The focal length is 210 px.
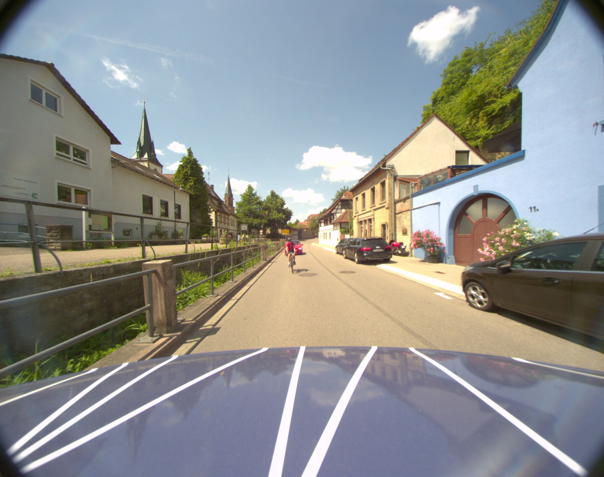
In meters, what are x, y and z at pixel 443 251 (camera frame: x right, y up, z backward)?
(7.00, -0.51, -10.60)

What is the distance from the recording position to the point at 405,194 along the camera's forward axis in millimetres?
15655

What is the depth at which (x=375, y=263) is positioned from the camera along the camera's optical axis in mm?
12004

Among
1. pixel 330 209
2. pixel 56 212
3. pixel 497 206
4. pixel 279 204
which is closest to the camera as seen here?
pixel 497 206

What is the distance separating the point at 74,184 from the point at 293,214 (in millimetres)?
50128

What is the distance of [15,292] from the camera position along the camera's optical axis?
263cm

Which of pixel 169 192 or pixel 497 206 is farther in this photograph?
pixel 169 192

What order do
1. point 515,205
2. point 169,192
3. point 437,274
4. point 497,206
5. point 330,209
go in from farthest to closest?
point 330,209 > point 169,192 > point 497,206 > point 437,274 > point 515,205

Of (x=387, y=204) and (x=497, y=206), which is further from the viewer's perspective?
(x=387, y=204)

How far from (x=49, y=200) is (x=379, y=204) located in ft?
70.7

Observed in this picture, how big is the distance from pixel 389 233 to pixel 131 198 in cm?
2173

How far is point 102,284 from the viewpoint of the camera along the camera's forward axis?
12.0ft

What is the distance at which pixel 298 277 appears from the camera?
29.2ft

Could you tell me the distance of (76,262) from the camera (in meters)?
5.44

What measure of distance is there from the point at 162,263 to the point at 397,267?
9608mm

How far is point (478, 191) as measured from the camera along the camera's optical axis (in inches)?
332

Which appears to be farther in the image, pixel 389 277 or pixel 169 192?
pixel 169 192

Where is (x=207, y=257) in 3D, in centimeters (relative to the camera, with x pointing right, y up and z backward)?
(-355, -61, -785)

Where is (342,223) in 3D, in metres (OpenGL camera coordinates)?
(5.81, 2.50, -31.28)

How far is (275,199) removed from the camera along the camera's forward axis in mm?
61599

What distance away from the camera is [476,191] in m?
8.48

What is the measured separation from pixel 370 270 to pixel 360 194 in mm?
14471

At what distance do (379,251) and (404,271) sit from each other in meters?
1.95
